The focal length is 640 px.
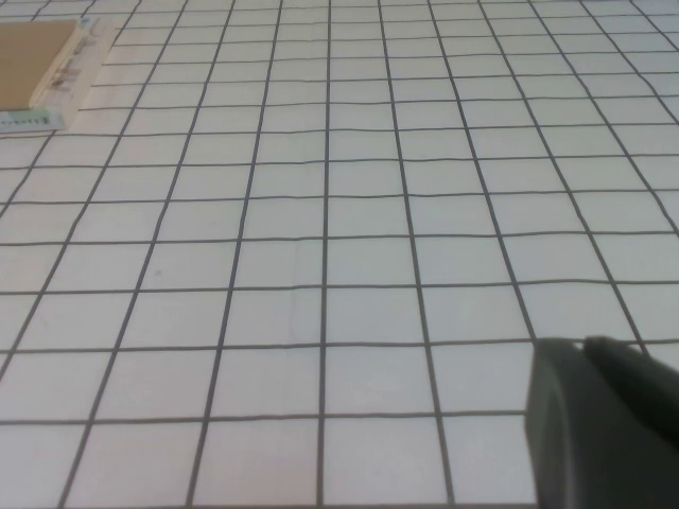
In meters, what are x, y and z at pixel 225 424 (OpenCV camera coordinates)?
(-0.043, 0.067, 0.265)

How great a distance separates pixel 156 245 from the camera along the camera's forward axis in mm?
354

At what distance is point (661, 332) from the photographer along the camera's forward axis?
295mm

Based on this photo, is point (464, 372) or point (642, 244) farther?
point (642, 244)

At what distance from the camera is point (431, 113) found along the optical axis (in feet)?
1.494

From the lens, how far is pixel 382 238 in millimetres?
352

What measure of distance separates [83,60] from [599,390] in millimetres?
507

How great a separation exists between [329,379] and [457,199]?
0.151 m

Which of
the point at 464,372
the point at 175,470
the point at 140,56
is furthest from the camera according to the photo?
the point at 140,56

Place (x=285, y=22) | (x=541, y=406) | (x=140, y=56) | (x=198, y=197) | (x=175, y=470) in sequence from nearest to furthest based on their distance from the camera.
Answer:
(x=541, y=406)
(x=175, y=470)
(x=198, y=197)
(x=140, y=56)
(x=285, y=22)

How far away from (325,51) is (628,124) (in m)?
0.246

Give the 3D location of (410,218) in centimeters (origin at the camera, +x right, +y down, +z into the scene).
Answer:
(4.5, -2.4, 36.4)

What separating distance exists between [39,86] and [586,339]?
1.311 ft

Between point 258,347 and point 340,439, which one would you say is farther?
point 258,347

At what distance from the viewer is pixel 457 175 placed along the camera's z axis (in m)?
0.396

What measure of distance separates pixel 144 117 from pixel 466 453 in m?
0.337

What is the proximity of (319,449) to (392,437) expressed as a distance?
29 millimetres

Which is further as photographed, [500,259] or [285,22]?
[285,22]

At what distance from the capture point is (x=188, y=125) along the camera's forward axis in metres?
0.454

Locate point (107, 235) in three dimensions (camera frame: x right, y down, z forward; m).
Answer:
(-0.125, -0.014, 0.362)

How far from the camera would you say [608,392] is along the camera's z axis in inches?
3.60

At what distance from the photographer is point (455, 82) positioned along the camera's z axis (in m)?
0.490

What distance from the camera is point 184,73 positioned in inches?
20.41
